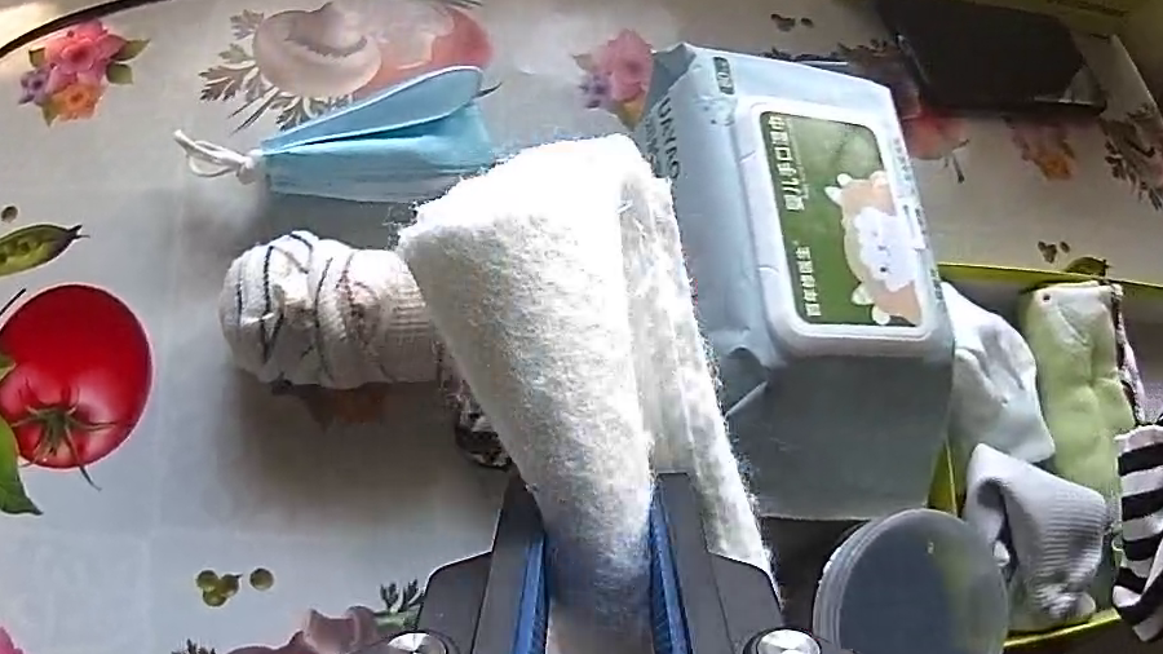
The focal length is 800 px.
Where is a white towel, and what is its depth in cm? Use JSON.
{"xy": [544, 335], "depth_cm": 10.2}
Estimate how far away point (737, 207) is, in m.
0.253
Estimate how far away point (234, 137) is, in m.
0.286
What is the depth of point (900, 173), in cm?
27.5
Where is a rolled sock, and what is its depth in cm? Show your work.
Pixel: (318, 309)
Edges: (335, 240), (340, 390)
Span in the image = √((340 − 335)² + (390 − 240)²) = 150 px
True span ≈ 4.7 cm
Depth = focal length × true span ÷ span in the image = 800 × 4.7 ÷ 150 = 25.1 cm
